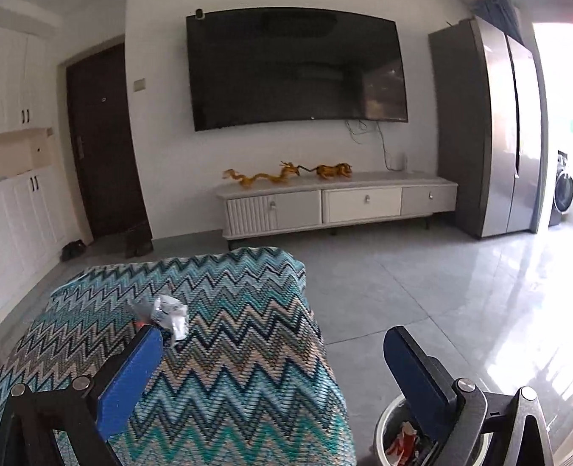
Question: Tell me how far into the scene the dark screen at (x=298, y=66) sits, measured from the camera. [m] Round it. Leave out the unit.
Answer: 1.5

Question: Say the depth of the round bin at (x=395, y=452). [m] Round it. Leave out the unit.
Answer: 0.4

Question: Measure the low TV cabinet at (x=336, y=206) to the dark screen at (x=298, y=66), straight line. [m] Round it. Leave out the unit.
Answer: 1.0

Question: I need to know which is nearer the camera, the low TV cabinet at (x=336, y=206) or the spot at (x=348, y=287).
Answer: spot at (x=348, y=287)

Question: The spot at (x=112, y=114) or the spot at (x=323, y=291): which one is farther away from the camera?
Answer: spot at (x=112, y=114)

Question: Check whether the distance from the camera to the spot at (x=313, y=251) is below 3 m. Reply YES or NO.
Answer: YES

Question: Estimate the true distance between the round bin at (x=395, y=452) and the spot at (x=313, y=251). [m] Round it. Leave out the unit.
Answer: 1.3

